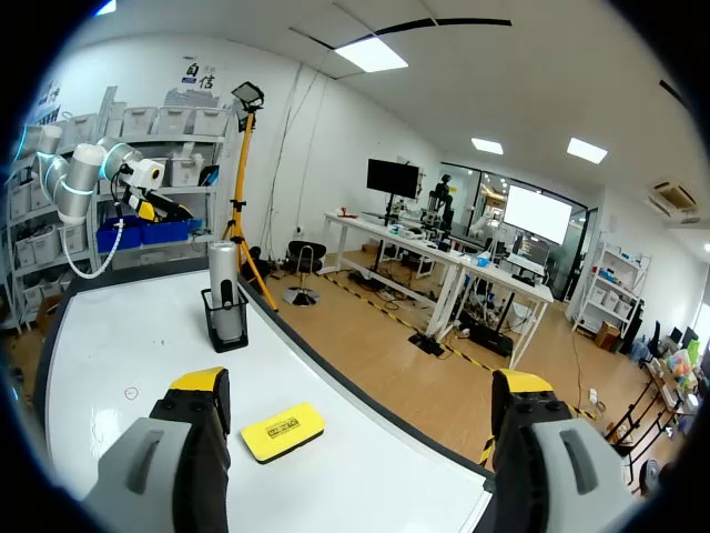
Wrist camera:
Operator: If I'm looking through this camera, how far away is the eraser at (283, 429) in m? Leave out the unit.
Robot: 0.24
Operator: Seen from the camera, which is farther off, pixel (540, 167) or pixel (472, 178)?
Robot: pixel (472, 178)
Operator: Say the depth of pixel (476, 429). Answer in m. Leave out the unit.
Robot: 1.05
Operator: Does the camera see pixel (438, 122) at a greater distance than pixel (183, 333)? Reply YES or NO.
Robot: YES.
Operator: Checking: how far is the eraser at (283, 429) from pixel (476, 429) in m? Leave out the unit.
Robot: 1.36
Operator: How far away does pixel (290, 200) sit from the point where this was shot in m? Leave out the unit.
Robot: 2.80
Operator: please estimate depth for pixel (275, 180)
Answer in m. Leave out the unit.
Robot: 2.54
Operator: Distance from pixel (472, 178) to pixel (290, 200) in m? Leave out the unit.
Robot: 4.56
